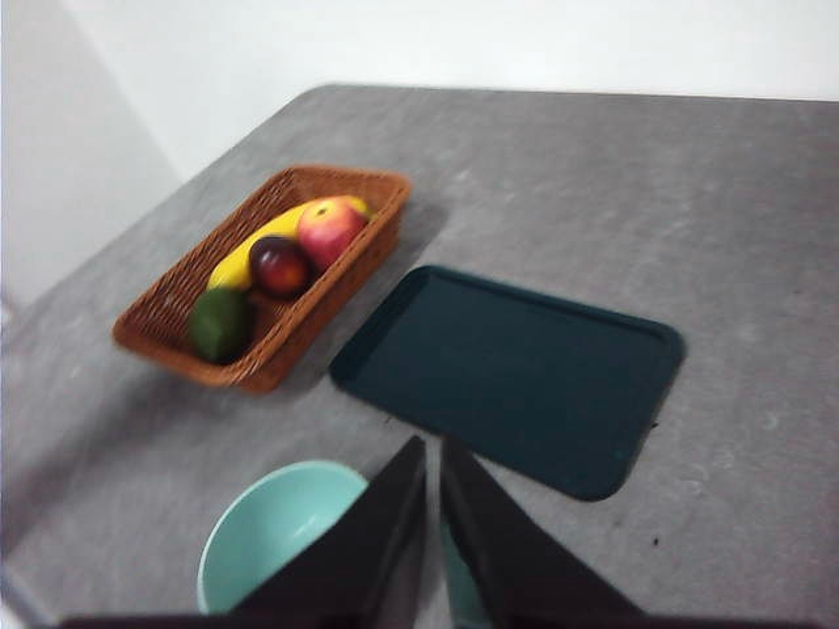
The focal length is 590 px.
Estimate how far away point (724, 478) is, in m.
0.38
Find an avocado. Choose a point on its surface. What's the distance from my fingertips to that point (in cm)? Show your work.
Where the fingertips would meet: pixel (434, 454), depth ~ 12.3 cm
Avocado: pixel (219, 323), depth ~ 54.3 cm
Ahead = object depth - fingertip depth = 54.3 - 12.3 = 42.0 cm
Right of the fingertips ~ -19.4 cm
Down from the fingertips ~ -2.0 cm
Total distance = sqrt(ahead**2 + right**2 + down**2) = sqrt(42.0**2 + (-19.4)**2 + (-2.0)**2) = 46.3 cm
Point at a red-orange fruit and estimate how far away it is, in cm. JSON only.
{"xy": [328, 231], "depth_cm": 57.8}
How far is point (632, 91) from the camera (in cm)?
72.9
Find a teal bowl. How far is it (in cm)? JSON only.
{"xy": [268, 530], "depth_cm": 41.0}
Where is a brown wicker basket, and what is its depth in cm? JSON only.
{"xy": [336, 295], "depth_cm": 56.9}
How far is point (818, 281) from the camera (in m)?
0.47
